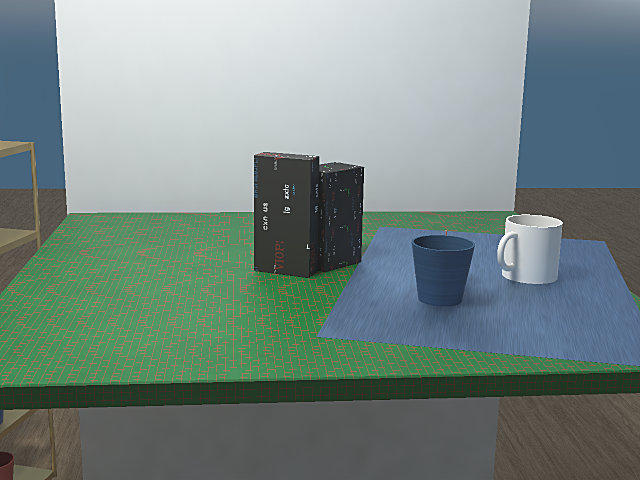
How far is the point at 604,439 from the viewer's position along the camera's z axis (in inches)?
93.48

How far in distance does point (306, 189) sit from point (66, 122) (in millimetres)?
672

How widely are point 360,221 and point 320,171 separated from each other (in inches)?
4.82

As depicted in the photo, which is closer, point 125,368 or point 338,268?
point 125,368

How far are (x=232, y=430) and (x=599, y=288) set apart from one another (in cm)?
95.5

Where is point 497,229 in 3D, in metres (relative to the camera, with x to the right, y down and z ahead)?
(0.347, -0.021, 1.644)

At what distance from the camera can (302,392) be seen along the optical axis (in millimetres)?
947

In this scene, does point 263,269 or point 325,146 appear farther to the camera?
point 325,146

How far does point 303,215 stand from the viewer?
128.8 cm

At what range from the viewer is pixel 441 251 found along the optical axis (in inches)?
45.55

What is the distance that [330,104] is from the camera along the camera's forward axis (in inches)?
68.73

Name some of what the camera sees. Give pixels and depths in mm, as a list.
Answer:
- mug (530, 249): 1290 mm
- box (286, 213): 1297 mm

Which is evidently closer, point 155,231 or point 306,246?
point 306,246

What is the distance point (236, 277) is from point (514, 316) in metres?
0.428

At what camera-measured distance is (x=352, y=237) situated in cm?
137.2

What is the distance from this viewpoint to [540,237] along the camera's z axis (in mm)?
1283

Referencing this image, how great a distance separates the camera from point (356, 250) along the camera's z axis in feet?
4.545

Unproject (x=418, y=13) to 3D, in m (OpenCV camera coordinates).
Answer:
(0.201, -0.462, 1.716)
